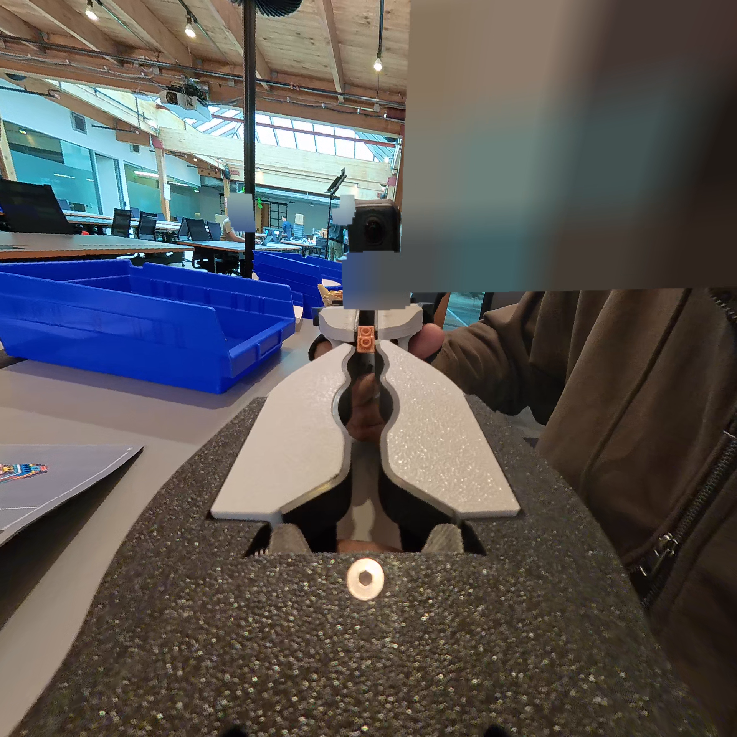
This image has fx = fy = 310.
The camera sees the surface at (734,566) at a depth of 16.7 centimetres.
The camera sees the surface at (663,510) at a depth of 20.6 centimetres.
The camera sees the surface at (330,367) at a depth of 10.8 centimetres.
The camera sees the surface at (510,397) at a depth of 40.3 centimetres.
